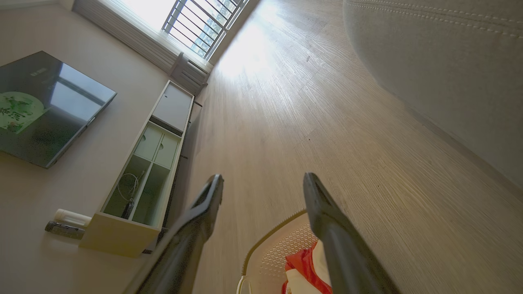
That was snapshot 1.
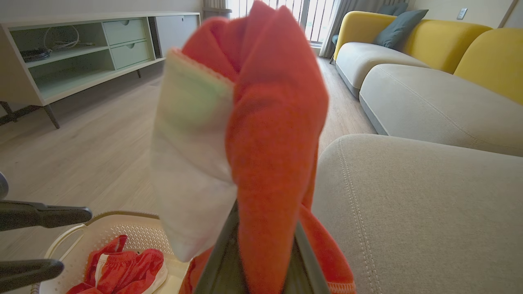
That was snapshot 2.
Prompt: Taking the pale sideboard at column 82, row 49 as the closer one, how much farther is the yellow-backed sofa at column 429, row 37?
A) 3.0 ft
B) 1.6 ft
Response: B

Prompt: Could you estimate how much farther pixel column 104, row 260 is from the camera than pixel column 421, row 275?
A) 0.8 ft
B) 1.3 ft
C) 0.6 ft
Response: A

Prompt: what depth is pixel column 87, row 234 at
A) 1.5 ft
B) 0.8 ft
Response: A

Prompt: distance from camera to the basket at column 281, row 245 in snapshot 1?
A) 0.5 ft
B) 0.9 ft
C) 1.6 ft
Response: C

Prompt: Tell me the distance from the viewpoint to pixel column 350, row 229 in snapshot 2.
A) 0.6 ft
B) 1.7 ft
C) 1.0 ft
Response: C

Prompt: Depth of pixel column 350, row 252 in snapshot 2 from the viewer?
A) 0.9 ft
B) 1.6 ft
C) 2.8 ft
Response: A

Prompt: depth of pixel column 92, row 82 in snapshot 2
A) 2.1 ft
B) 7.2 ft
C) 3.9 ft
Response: C

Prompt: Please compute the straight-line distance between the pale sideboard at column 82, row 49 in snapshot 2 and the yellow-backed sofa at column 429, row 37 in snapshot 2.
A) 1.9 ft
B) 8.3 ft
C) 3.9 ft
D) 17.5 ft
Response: B

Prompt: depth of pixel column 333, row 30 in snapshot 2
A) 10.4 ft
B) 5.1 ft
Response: A

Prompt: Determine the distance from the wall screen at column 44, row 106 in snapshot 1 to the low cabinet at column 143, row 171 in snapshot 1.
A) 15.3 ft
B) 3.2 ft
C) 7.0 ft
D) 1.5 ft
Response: B

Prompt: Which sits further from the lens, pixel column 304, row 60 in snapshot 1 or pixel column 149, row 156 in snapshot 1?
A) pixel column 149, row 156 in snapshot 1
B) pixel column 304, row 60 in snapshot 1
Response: A

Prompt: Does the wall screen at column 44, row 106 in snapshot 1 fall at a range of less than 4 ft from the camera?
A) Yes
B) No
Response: B

